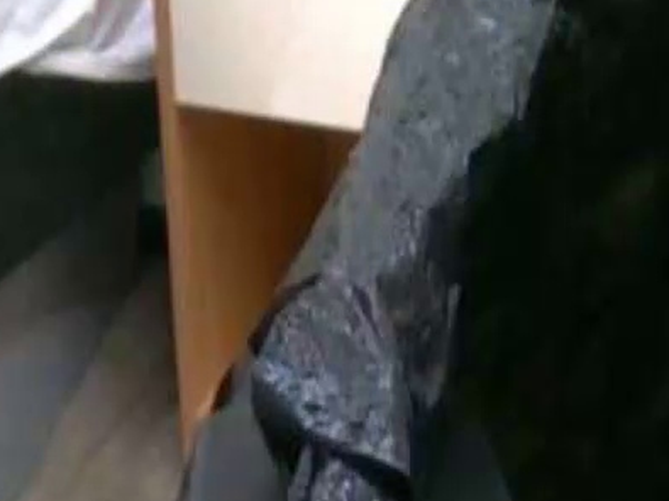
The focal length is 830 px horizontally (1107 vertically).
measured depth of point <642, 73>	15 cm
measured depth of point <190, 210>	65 cm
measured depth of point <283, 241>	82 cm
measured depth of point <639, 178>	17 cm
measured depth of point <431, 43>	13 cm
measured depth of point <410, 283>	11 cm
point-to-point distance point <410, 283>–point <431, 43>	3 cm
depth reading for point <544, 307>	17 cm
